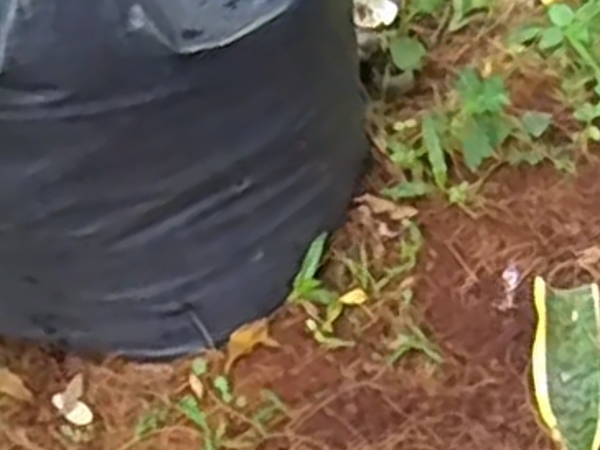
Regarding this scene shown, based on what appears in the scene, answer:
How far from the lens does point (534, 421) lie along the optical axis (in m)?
0.669

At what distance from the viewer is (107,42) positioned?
1.860 ft

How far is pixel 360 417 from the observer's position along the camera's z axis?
691 mm

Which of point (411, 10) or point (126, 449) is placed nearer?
point (126, 449)

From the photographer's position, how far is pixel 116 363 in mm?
763

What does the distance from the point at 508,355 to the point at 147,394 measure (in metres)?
0.249

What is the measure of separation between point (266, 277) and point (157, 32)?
8.79 inches

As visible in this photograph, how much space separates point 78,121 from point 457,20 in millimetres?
469

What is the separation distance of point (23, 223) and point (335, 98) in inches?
8.50

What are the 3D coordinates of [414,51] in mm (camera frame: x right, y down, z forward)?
(94, -144, 855)

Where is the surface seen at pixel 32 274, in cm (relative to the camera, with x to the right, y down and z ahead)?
(-16.5, 3.1, 69.4)

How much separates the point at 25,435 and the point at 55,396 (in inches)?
1.28

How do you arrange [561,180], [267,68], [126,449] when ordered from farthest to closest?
1. [561,180]
2. [126,449]
3. [267,68]

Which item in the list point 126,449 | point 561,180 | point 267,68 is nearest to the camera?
point 267,68

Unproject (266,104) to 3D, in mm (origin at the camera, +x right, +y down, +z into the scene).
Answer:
(-20, -73, 643)

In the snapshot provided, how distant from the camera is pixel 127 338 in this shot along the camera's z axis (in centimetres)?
74.8

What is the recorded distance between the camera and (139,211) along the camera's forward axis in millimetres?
650

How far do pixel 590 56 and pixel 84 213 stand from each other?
43.7 centimetres

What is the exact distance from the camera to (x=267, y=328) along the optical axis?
29.92 inches

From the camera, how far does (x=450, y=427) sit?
673 mm

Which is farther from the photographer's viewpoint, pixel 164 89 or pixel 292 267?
pixel 292 267

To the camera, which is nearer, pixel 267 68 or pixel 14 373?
pixel 267 68

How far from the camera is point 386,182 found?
0.832 metres
